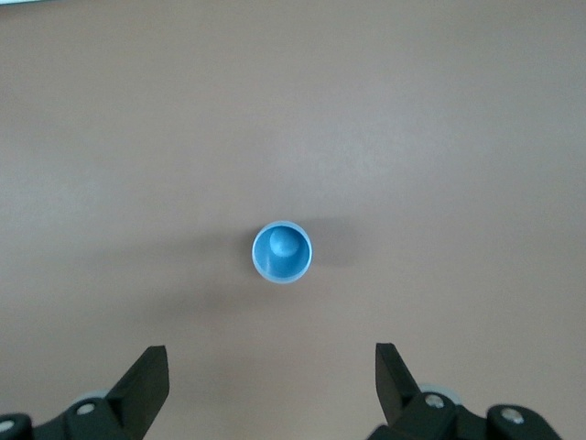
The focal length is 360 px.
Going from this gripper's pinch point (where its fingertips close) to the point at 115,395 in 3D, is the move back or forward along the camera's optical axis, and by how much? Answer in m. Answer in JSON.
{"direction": "back", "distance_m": 0.049}

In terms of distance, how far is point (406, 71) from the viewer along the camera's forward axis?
542mm

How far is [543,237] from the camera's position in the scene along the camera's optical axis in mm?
562

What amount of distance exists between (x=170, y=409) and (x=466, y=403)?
0.501 m

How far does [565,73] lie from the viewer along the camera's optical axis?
53.8cm

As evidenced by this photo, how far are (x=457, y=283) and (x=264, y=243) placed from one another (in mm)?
320

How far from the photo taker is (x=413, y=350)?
584 millimetres

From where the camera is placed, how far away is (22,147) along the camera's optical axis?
0.563 metres

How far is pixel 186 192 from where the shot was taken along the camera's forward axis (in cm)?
56.5

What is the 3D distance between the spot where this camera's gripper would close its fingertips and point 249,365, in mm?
469

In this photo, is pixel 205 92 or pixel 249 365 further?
pixel 249 365

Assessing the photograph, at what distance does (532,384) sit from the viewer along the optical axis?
0.585 metres

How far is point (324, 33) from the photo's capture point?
1.767 feet

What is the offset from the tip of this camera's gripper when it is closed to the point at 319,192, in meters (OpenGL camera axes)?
(0.048, 0.105, -0.398)

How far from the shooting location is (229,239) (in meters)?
0.572

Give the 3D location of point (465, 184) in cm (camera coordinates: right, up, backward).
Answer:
(26.9, 5.8, -55.7)

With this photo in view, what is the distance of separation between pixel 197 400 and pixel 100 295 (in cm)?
24.0

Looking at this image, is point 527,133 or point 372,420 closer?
point 527,133

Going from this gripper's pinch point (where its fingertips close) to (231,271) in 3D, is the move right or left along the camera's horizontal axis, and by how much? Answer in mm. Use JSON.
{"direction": "left", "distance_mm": 93}

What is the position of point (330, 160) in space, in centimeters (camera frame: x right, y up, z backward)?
(5.6, 9.5, -55.7)

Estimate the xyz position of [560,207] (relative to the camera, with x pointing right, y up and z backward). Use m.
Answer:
(0.422, 0.022, -0.557)

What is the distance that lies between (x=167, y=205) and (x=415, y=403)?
0.528 meters

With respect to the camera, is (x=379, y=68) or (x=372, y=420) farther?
(x=372, y=420)

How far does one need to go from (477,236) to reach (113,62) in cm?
63.7

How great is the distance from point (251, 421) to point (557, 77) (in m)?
0.739
